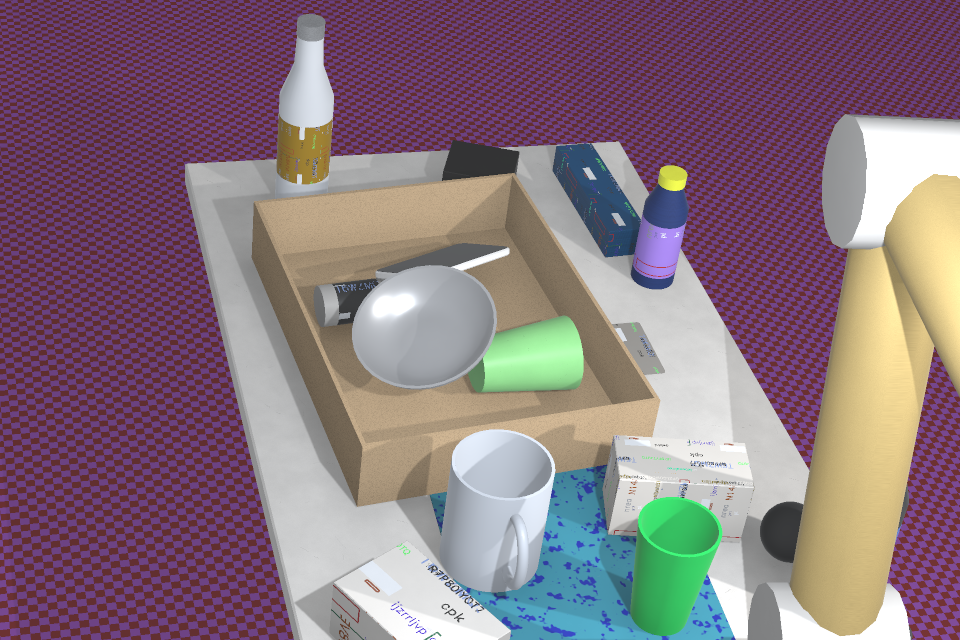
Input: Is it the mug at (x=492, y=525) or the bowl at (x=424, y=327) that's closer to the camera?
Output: the mug
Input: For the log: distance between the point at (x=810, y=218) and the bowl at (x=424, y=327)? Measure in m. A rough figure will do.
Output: 1.6 m
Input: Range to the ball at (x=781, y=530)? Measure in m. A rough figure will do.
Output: 1.7 m
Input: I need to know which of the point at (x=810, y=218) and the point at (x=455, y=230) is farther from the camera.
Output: the point at (x=810, y=218)
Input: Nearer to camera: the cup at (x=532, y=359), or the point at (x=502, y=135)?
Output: the cup at (x=532, y=359)
